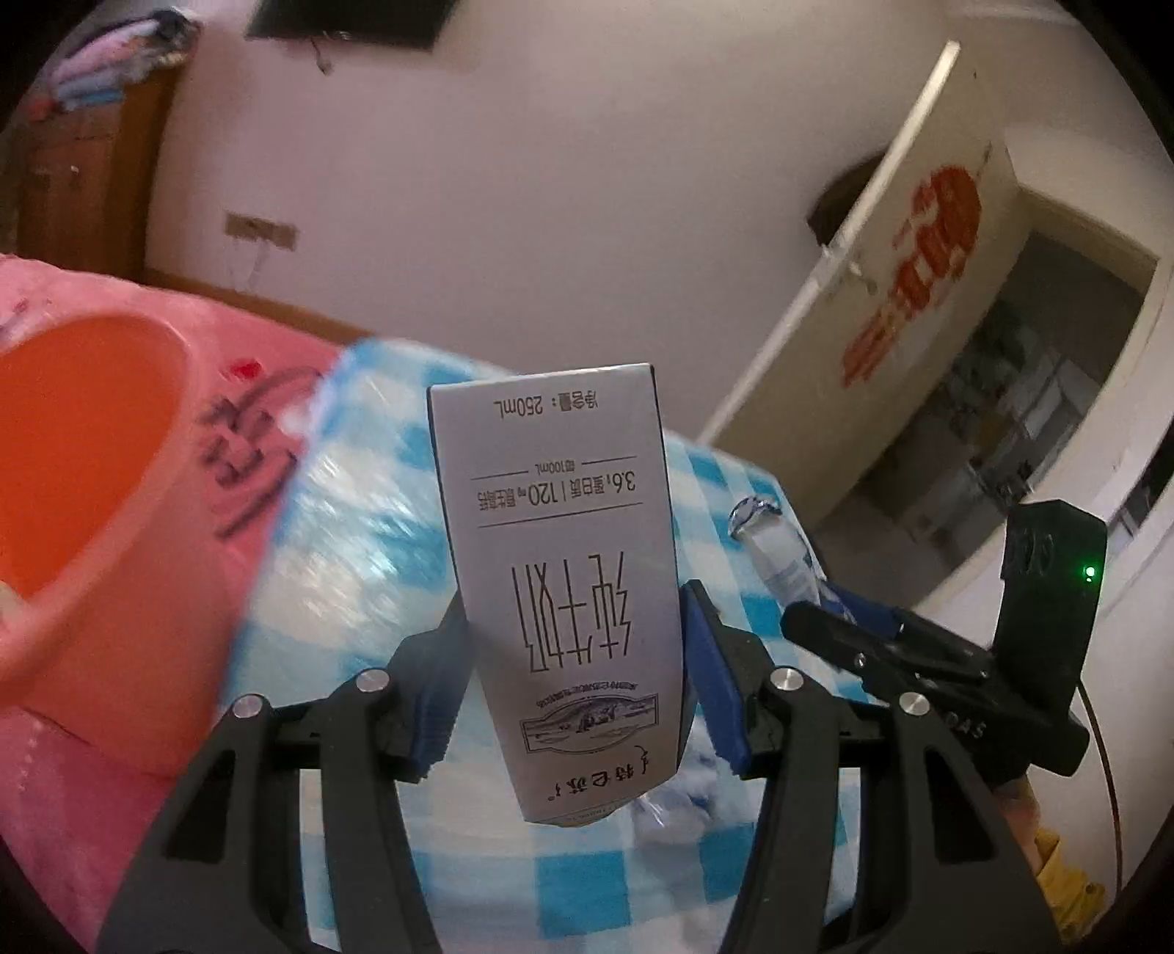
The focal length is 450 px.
The nearer to the camera, of the white door near [880, 309] and the blue-checked table near [352, 558], is the blue-checked table.
To fit around the grey milk carton near [558, 558], the fingers should spread 5.1 cm.
The distance of the blue-checked table near [352, 558] from the white door near [880, 309] is about 146.1 cm.
